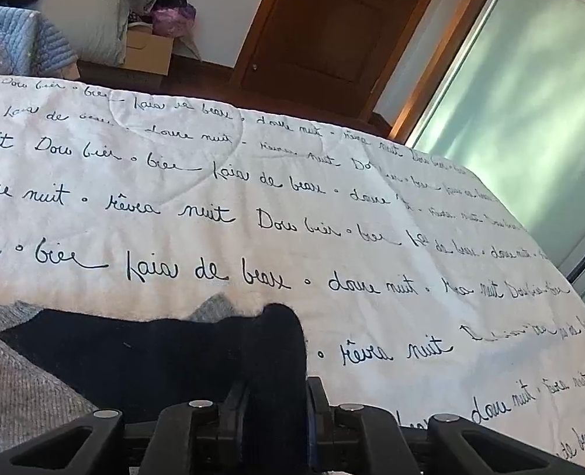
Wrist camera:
The spot at pixel <109, 2> is less than 40 in from camera, true? Answer yes or no. Answer: No
Tell me which of the spot at pixel <436, 270> and the spot at pixel <409, 335> sits nearer to the lens. Answer: spot at pixel <409, 335>
how far apart the spot at pixel <409, 335> and the spot at pixel <461, 260>
Report lengths in inches. Leave out the unit. Answer: 6.6
What distance separates the spot at pixel <128, 142> from the spot at pixel <68, 122>? Report lengths in inches. Leave out the unit. Answer: 2.7
I need to know which is nearer the camera, the spot at pixel <485, 327> or the spot at pixel <461, 260>. Answer: spot at pixel <485, 327>
Could you tell me how far apart the spot at pixel <436, 270> and the spot at pixel <109, 2> really are? Report lengths in inches. Leave out the unit. Answer: 65.5
Give me the depth of the spot at pixel <128, 142>. Report lengths in inches. Leave out the unit. Answer: 15.2
I want to know how far the spot at pixel <68, 122> is from the camera. Report lengths in inches. Leave out the unit. Answer: 14.8
